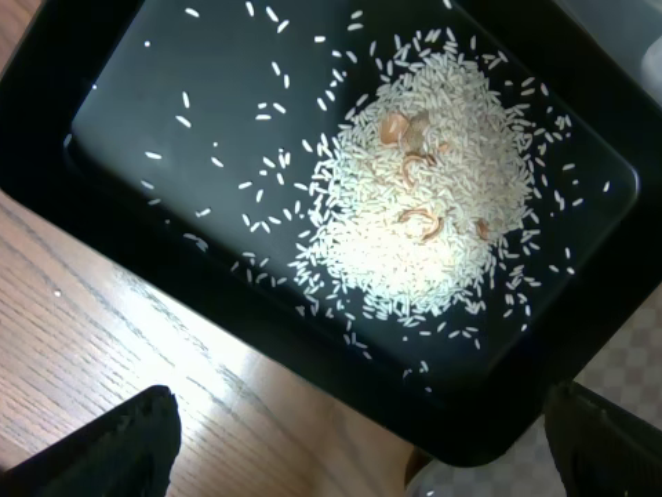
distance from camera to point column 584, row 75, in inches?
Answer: 7.5
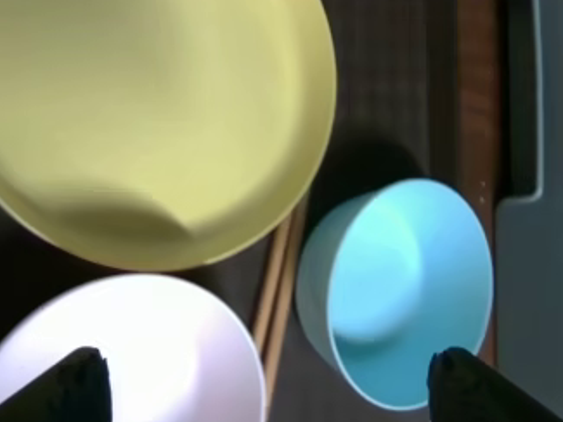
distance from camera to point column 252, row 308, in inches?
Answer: 11.9
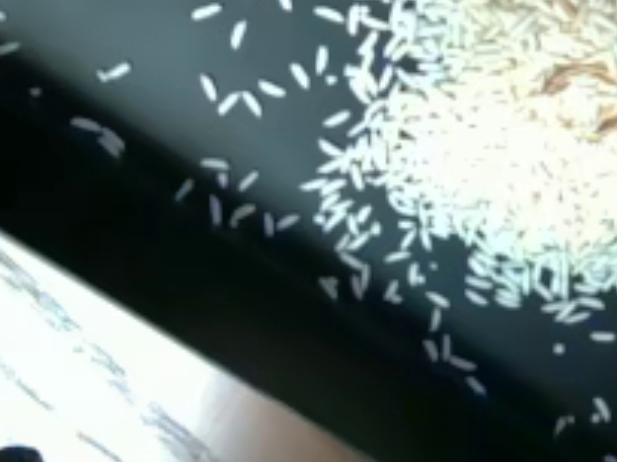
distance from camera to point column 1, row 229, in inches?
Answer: 7.8
